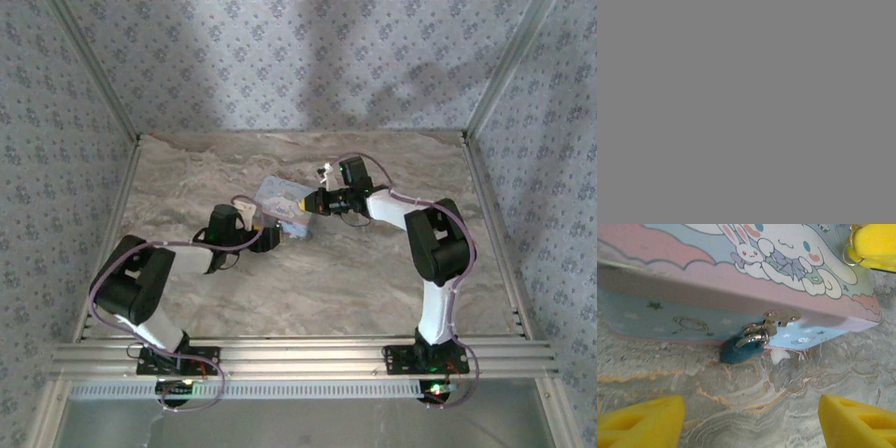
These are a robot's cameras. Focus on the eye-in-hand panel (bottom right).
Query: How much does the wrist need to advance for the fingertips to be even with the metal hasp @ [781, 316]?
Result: 0.023 m.
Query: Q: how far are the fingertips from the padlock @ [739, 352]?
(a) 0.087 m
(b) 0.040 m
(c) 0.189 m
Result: b
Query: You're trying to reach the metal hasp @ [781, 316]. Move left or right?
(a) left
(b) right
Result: b
